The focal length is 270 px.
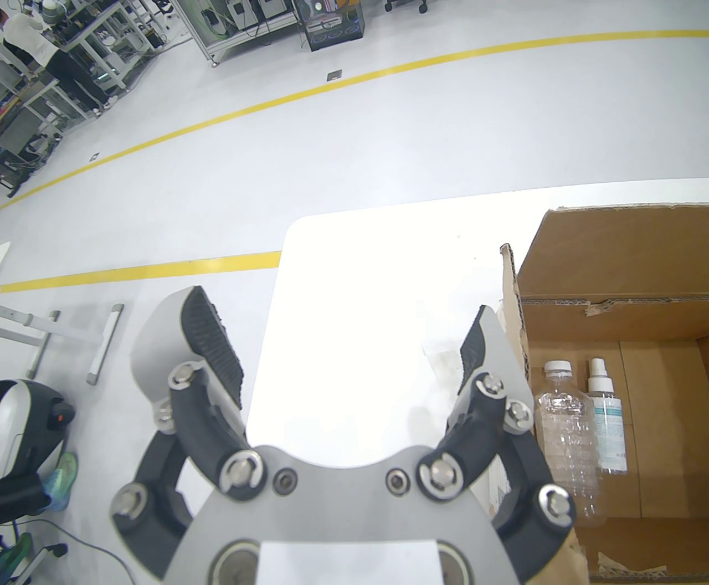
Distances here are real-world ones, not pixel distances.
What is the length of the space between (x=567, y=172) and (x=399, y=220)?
1.159 metres

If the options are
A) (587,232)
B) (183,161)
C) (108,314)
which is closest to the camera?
(587,232)

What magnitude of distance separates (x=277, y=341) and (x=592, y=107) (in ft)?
6.309

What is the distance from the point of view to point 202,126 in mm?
2185

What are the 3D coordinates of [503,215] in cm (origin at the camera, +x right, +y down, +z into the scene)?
(28.9, -14.7, 47.5)

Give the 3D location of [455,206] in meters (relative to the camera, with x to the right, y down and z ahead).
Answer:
(0.214, -0.172, 0.510)

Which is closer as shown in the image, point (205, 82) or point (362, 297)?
point (362, 297)

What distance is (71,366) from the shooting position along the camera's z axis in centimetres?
149.0

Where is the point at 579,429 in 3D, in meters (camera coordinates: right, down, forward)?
(0.278, 0.159, 0.295)

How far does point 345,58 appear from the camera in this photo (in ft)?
6.583

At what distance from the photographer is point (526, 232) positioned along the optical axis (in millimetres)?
451

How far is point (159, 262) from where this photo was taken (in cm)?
162.9

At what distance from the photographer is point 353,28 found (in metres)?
2.073

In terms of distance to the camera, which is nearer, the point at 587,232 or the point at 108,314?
the point at 587,232

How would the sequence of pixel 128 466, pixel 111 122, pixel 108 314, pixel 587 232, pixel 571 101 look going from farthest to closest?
pixel 111 122, pixel 108 314, pixel 571 101, pixel 128 466, pixel 587 232

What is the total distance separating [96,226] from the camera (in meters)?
2.042

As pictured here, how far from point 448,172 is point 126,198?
2444 millimetres

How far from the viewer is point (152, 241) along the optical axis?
5.705 feet

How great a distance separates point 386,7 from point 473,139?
194.4 cm

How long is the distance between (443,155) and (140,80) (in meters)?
4.280

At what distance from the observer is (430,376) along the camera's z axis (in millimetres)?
407

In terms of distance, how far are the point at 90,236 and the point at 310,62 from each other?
230.7 cm
